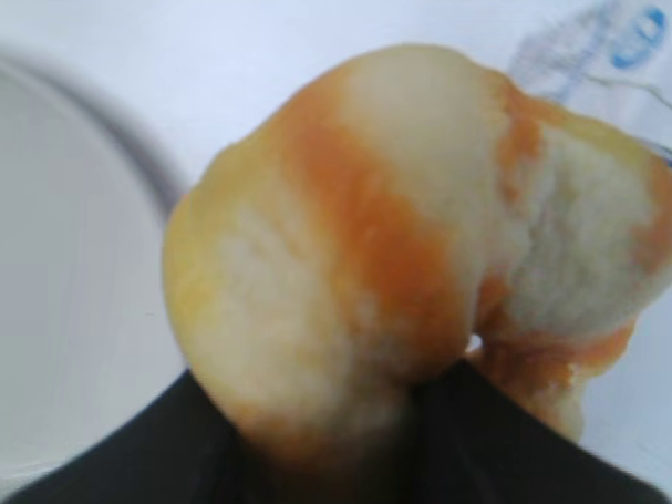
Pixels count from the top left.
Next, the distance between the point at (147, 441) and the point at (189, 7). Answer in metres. 0.203
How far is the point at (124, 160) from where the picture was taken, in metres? 0.239
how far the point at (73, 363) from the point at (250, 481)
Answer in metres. 0.211
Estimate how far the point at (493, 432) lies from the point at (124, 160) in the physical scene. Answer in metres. 0.212
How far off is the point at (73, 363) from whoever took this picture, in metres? 0.262
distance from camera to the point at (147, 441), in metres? 0.071
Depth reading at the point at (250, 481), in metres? 0.085
